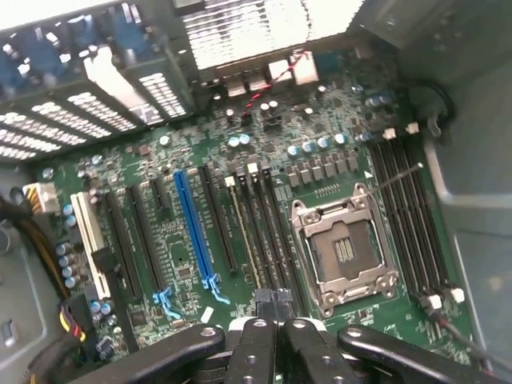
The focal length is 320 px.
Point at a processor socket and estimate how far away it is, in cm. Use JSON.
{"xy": [340, 235], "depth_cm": 26.6}
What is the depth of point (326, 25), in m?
0.22
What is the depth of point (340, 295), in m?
0.26
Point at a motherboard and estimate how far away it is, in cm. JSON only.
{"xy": [234, 200], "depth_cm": 26.1}
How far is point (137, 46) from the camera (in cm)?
15.0
